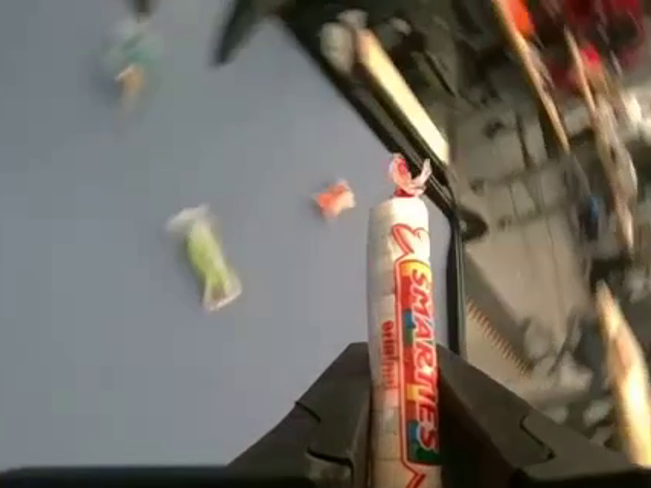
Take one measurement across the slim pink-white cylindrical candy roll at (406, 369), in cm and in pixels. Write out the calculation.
True span: about 1.1 cm
Edges: (373, 371), (437, 369)
Span in pixels = sqrt((437 - 373)^2 + (371 - 369)^2) = 64 px
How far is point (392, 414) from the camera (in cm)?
8.1
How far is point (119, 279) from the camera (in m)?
0.294
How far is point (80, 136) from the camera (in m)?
0.297
